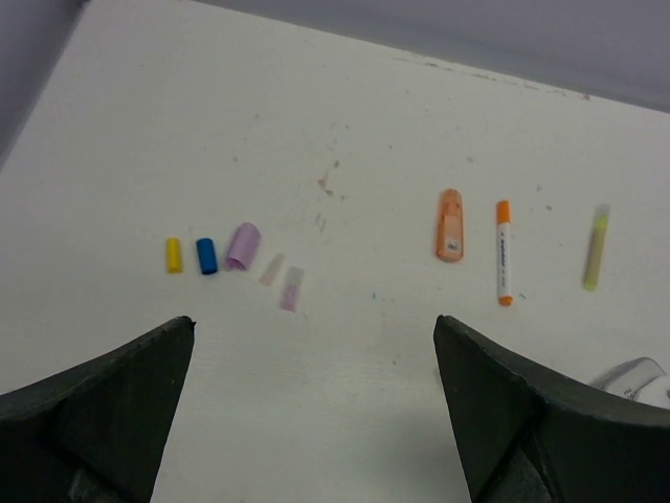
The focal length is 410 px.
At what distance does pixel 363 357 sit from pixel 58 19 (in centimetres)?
52.6

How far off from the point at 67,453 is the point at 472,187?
0.455m

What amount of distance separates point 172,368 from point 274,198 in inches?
11.85

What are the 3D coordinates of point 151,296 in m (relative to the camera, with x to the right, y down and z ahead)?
(-0.164, 0.036, 0.351)

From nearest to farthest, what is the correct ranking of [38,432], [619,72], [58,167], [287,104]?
[38,432], [58,167], [287,104], [619,72]

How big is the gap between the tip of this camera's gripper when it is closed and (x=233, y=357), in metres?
0.222

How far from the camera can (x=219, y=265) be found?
1.225 feet

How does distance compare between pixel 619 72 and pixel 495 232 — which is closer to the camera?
pixel 495 232

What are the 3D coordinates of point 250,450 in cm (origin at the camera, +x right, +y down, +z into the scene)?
(-7.1, 15.4, 31.9)

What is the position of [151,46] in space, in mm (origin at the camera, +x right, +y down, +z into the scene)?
(-217, -238, 462)

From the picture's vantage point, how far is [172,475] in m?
0.303

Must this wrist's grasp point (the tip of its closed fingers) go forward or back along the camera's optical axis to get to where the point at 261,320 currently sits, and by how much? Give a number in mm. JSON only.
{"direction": "forward", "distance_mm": 213}

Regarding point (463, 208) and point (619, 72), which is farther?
point (619, 72)

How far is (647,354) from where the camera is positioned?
0.423 m

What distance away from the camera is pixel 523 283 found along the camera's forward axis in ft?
1.405

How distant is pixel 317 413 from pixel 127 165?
0.296 metres

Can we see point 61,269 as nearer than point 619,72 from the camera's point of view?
Yes

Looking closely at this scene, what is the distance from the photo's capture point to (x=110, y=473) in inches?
3.55

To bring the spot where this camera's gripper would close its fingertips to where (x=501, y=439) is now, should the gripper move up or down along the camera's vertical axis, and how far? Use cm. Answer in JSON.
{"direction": "down", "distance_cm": 1.8}

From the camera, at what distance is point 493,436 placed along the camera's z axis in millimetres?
97

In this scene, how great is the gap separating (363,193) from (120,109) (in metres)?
0.268

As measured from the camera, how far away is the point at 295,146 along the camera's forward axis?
0.443m

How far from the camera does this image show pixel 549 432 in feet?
0.239

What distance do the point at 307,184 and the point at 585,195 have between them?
1.123 feet

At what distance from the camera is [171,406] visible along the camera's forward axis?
126 millimetres

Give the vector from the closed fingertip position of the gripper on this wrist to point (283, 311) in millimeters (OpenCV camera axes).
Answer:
(-44, 27, 219)

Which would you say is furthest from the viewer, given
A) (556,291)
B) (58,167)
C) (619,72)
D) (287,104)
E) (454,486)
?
(619,72)
